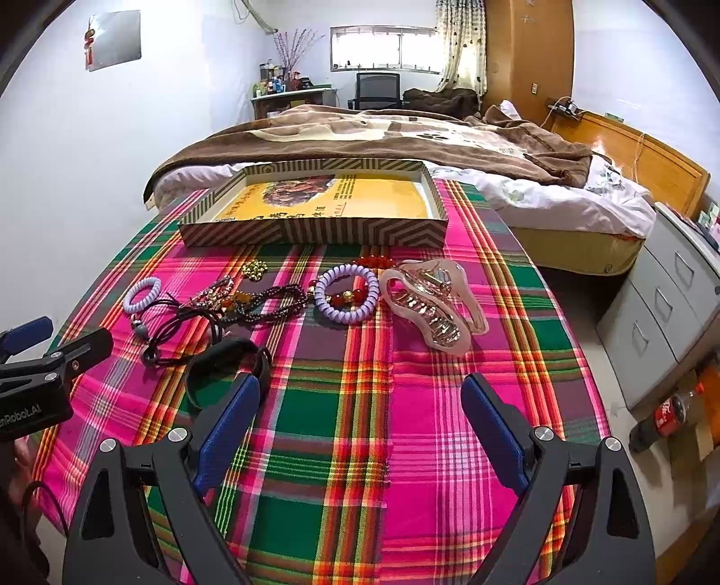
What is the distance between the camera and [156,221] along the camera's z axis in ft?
1.28

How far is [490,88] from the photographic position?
1.74 m

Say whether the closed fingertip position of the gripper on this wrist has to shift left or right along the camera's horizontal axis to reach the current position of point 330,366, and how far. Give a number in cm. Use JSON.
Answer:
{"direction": "left", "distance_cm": 2.0}

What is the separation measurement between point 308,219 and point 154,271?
0.21 meters

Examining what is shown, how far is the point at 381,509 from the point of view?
0.12 metres

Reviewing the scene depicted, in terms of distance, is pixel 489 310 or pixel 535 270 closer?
pixel 489 310

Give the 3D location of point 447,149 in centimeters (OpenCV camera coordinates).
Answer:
(32.3, -55.2, 85.4)

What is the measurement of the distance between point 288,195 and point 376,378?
0.32 m

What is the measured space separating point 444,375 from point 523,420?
0.11 m

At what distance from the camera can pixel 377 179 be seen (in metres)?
0.44

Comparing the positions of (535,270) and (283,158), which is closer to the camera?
(535,270)

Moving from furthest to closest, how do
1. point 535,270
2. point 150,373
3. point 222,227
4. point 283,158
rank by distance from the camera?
1. point 283,158
2. point 222,227
3. point 535,270
4. point 150,373

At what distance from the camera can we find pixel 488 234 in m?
0.32

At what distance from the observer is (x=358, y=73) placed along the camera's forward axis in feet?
6.71

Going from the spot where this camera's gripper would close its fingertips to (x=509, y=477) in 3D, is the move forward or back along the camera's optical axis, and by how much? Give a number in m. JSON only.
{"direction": "back", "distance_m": 0.066}

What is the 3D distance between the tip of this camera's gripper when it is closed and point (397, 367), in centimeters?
6.2

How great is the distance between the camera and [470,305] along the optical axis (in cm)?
17.9

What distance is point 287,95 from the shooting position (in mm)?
2024

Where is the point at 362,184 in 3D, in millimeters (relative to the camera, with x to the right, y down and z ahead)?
(8, -188, 417)

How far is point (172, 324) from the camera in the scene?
0.21 m

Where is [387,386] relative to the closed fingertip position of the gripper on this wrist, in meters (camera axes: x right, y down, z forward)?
(0.018, 0.019, 0.045)

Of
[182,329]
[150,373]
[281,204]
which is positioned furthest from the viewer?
[281,204]

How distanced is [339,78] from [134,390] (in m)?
3.07

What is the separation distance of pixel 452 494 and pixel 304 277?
8.48 inches

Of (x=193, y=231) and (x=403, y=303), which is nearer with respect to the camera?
(x=403, y=303)

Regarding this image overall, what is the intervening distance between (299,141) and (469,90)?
2140 mm

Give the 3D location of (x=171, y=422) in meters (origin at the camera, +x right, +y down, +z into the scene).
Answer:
(-0.131, 0.085, 0.148)
